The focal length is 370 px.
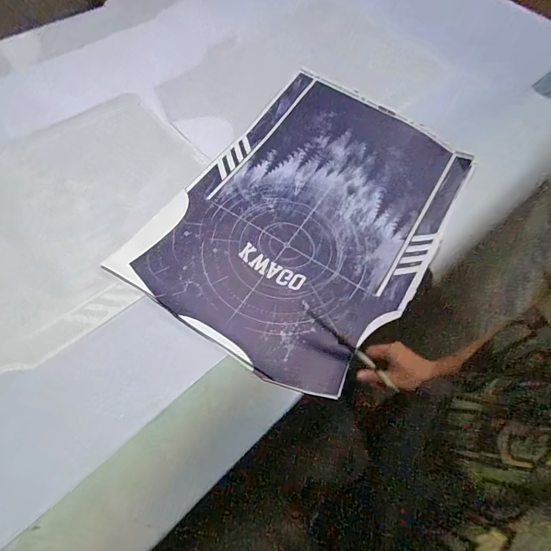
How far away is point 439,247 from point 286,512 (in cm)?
56.7

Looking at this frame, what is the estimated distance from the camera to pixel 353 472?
0.589 meters

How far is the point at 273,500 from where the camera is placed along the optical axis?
0.579m

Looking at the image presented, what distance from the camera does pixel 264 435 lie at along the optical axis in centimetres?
61.4

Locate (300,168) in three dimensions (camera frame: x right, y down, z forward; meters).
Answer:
(0.056, -0.241, 0.844)

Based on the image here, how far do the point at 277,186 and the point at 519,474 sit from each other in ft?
2.155

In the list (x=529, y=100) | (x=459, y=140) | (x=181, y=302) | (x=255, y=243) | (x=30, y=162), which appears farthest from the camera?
(x=459, y=140)

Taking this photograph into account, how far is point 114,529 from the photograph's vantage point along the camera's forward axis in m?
0.522

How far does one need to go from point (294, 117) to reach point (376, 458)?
74.3 centimetres

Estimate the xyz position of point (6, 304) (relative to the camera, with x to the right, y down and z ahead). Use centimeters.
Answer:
(-47.8, 5.1, 66.4)

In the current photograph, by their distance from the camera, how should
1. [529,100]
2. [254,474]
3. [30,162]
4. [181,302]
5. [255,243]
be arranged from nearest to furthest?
1. [254,474]
2. [181,302]
3. [255,243]
4. [30,162]
5. [529,100]

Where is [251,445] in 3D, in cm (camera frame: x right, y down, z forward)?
(-3.9, 27.7, 60.9)

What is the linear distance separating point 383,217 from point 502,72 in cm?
71.3

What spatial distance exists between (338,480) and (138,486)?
30.4 cm

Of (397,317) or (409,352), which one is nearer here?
(409,352)

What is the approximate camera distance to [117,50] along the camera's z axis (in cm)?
113.3

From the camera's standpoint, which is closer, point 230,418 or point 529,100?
point 230,418

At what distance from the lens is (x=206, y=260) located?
717 mm

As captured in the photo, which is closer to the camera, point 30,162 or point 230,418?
point 230,418

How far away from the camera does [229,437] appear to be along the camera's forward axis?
2.002 ft

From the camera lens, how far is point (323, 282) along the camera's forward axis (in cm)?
71.6

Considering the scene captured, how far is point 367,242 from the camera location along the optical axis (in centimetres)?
76.4

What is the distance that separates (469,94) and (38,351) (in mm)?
1303
